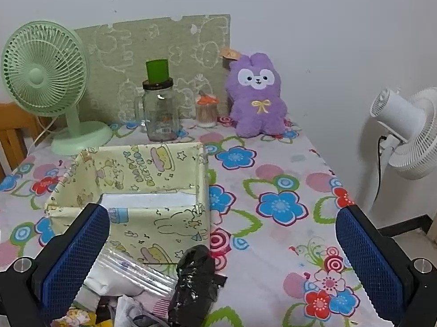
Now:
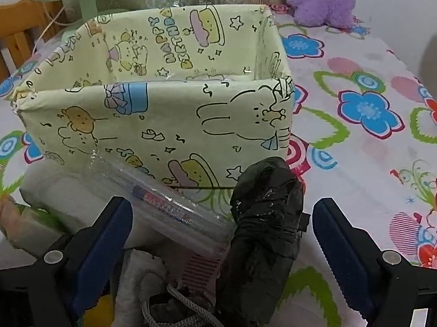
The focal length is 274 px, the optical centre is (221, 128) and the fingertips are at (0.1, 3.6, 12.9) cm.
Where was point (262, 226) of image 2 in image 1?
[189, 280]
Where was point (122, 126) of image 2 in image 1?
[112, 229]
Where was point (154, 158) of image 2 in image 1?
[132, 247]
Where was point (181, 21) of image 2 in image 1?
[145, 155]
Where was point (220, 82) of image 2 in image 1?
[164, 208]
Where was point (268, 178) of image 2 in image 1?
[192, 256]
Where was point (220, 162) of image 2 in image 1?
[170, 248]
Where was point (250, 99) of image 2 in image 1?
[181, 216]
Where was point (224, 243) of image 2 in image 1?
[172, 291]
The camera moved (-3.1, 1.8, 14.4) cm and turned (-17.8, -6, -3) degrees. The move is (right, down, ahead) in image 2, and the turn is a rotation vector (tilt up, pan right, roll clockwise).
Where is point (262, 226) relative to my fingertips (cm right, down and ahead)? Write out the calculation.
Match in image 1: (189, 280)
Lens distortion: too large to triangulate
Depth by eye ≈ 13.1 cm
Right of the camera ≈ 2.0 cm
Down from the camera ≈ 5.0 cm
Offset = (right, down, depth) - fingertips = (2.0, 5.0, 13.1) - (0.1, 3.6, 12.9) = (1.9, 1.4, 0.2) cm
Between the fingers? maybe
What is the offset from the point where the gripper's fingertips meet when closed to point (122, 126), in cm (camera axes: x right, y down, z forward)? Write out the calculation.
Match in image 1: (112, 229)
Lens distortion: too large to triangulate
Depth by eye ≈ 16.7 cm
Right of the camera ≈ -6.4 cm
Down from the camera ≈ -0.1 cm
Offset = (right, down, depth) - fingertips = (-6.4, -0.1, 16.7) - (0.1, 3.6, 12.9) = (-6.5, -3.7, 3.8) cm
Between the fingers? no
